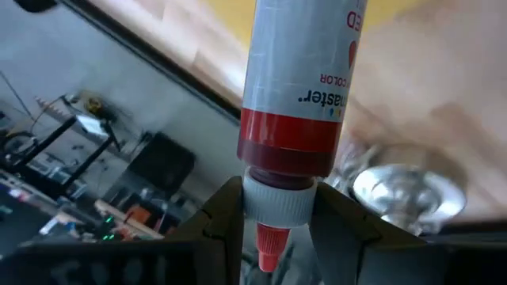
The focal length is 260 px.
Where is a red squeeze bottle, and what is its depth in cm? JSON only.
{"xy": [306, 30], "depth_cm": 6.8}
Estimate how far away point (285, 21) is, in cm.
6.9
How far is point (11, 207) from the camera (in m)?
2.251
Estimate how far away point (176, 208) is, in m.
2.627
